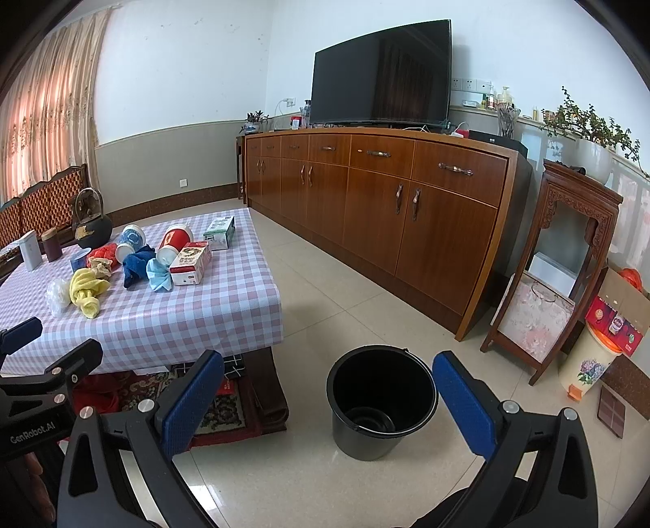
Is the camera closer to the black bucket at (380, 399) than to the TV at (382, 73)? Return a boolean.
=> True
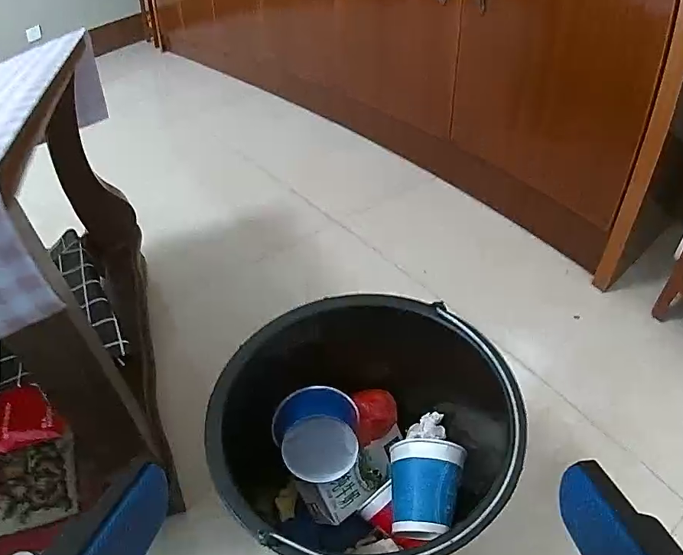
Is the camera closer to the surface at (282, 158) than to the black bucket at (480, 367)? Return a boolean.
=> False
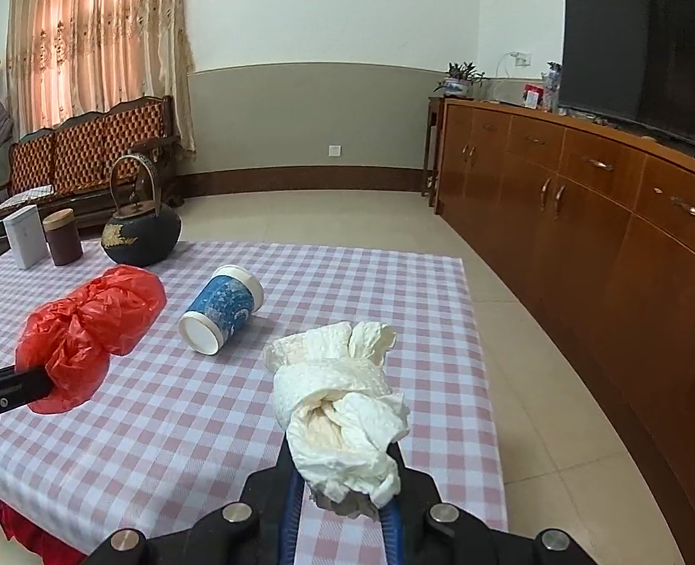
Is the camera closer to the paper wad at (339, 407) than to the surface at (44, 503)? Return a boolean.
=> True
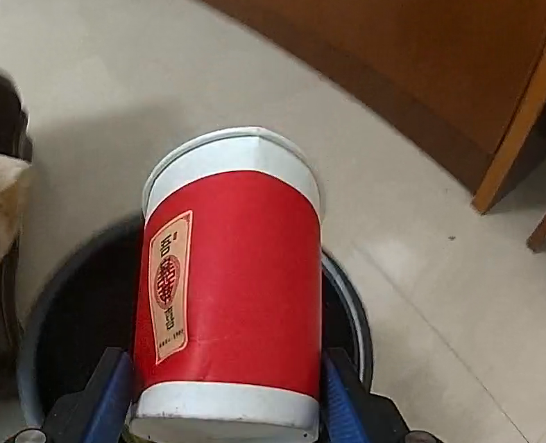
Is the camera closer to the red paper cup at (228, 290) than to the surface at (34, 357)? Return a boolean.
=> True
